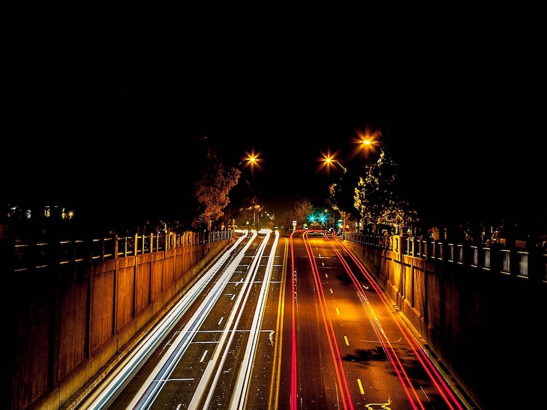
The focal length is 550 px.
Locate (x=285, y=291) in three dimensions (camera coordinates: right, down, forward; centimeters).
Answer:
(86, 596, 3758)

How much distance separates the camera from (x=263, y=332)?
2593 cm

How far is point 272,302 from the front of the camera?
33.6 meters

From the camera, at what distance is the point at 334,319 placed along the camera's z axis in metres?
28.7

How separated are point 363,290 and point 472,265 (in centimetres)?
2176

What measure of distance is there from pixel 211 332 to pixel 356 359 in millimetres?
7744

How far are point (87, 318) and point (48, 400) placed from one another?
3.77 meters

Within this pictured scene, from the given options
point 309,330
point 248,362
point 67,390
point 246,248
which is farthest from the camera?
point 246,248

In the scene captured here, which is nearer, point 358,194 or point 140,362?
point 140,362

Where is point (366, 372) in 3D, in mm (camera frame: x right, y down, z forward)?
(3345, 6018, 19613)

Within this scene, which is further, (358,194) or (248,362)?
(358,194)

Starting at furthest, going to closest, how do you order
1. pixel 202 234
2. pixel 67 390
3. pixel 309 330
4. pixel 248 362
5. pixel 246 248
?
pixel 246 248
pixel 202 234
pixel 309 330
pixel 248 362
pixel 67 390

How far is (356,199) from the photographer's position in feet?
203

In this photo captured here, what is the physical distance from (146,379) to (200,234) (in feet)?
101

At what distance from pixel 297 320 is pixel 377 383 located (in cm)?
1042

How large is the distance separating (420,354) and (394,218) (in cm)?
3085

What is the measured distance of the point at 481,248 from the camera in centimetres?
1634

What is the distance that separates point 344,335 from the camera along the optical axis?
998 inches

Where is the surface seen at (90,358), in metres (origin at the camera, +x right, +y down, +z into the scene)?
(-6.04, 5.05, 18.14)

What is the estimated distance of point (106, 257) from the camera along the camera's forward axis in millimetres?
21153

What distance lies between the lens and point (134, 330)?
24.5 m

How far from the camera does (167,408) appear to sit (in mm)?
15871

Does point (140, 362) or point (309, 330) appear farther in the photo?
point (309, 330)
